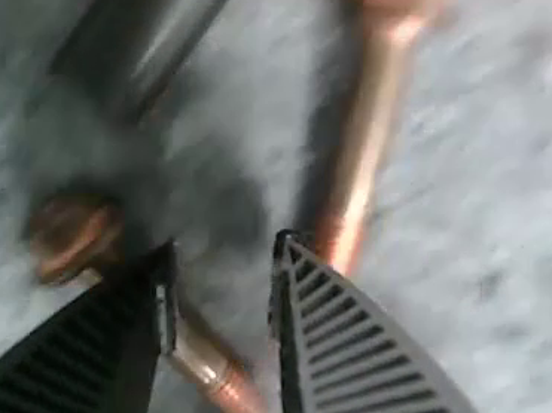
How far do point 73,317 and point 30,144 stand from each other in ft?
0.111

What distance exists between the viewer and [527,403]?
15.9cm

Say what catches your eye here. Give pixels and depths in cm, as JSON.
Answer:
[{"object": "copper bolt", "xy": [79, 236], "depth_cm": 11.7}, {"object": "dark sleeve", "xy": [153, 21], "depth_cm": 10.4}]

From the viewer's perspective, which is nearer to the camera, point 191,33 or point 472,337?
point 191,33

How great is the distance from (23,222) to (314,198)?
0.184 ft

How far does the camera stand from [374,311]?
0.347 ft

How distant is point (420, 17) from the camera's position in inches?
4.55

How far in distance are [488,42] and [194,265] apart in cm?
7.2

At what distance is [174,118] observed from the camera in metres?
0.123

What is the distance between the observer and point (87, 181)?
0.400 feet

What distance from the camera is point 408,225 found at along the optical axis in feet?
0.460

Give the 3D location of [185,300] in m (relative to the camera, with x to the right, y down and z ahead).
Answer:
(-0.018, 0.019, 0.133)

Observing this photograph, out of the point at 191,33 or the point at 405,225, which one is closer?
the point at 191,33

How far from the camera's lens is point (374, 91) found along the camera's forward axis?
0.121 meters

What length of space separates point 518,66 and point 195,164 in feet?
0.218

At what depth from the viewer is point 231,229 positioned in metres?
0.131

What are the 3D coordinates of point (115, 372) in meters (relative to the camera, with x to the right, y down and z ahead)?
(-0.024, 0.025, 0.099)

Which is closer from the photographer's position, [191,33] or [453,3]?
[191,33]
